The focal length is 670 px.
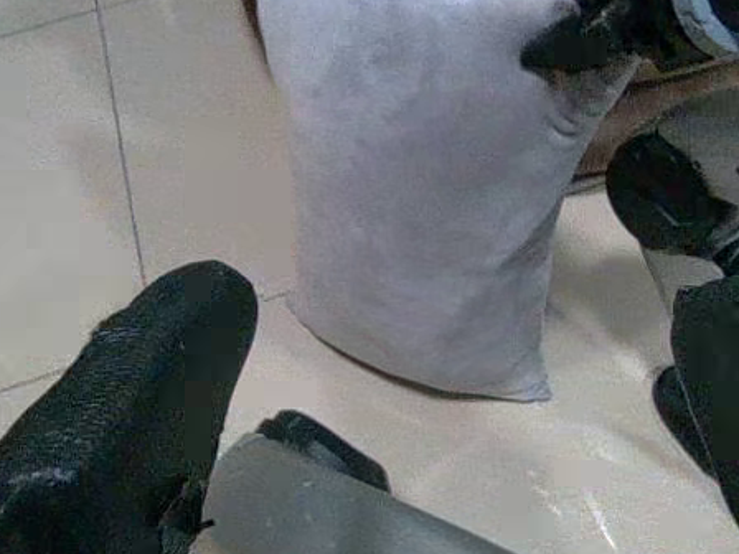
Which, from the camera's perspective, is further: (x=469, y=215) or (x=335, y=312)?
(x=335, y=312)

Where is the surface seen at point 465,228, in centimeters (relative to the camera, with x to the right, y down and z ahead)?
(6.7, -3.4, 46.6)

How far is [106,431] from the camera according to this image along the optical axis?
2.56 inches

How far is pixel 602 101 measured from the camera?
39.3 centimetres

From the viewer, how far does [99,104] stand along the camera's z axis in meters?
0.855

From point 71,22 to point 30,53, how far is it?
6.9 cm

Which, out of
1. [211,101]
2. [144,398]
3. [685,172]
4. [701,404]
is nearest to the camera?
[144,398]

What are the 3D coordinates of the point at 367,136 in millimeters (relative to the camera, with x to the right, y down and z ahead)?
(-1, -92, 437)

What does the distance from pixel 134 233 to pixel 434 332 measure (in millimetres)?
381

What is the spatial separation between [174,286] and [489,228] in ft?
1.283

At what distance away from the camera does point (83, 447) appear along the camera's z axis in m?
0.063

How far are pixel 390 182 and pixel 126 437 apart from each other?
1.308 feet

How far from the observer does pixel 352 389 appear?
66.2 cm

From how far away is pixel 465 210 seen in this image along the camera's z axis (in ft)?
1.489

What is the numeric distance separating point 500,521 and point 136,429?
58.9cm

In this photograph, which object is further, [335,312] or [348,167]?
[335,312]

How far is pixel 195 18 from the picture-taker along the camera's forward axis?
0.898 meters

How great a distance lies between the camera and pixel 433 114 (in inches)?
15.99

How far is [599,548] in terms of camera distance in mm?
587

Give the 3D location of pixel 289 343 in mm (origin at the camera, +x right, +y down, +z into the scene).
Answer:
(-80, 67, 689)

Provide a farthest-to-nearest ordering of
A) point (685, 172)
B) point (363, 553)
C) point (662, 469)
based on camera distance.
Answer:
point (662, 469) → point (685, 172) → point (363, 553)

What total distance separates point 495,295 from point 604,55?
0.236 meters
